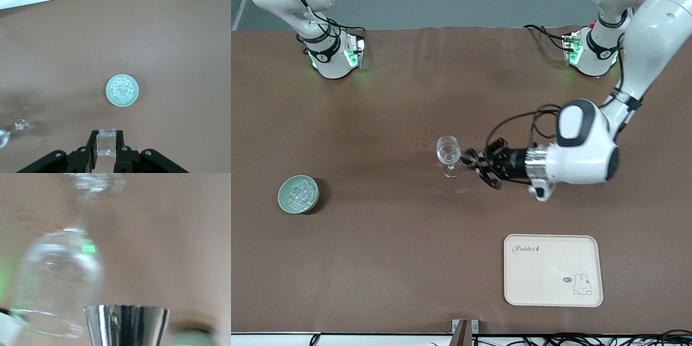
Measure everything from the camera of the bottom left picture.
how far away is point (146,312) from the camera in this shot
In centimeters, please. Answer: That's 12.2 cm.
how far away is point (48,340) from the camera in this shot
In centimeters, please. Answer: That's 104.4 cm.
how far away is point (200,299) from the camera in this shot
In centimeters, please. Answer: That's 60.2 cm.
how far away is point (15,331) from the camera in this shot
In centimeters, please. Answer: That's 90.7 cm.
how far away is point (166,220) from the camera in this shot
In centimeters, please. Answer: That's 42.9 cm.
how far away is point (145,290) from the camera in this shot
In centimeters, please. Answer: That's 61.0 cm.
